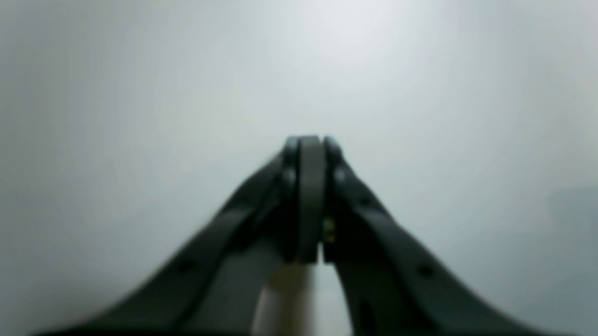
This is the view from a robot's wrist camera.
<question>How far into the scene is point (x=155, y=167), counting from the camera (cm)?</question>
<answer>Point (x=155, y=167) sits about 12.5 cm away.</answer>
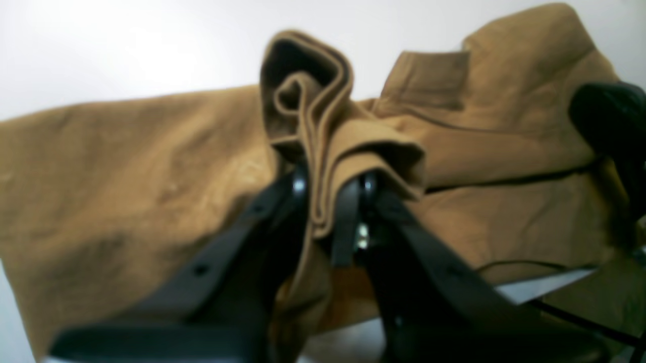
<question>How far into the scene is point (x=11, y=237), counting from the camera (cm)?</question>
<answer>Point (x=11, y=237) sits about 12.4 cm away.</answer>
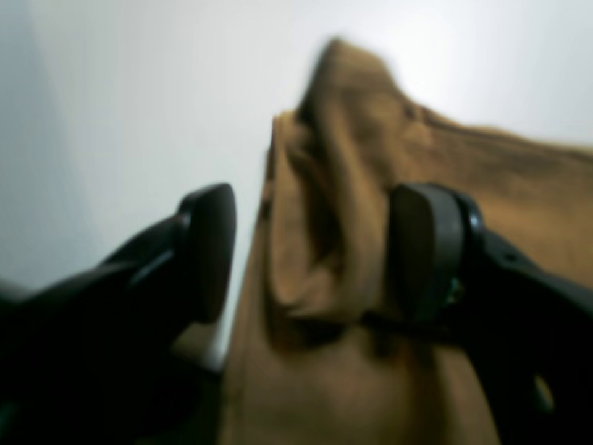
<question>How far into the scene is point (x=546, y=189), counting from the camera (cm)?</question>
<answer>Point (x=546, y=189) sits about 13.1 cm away.</answer>
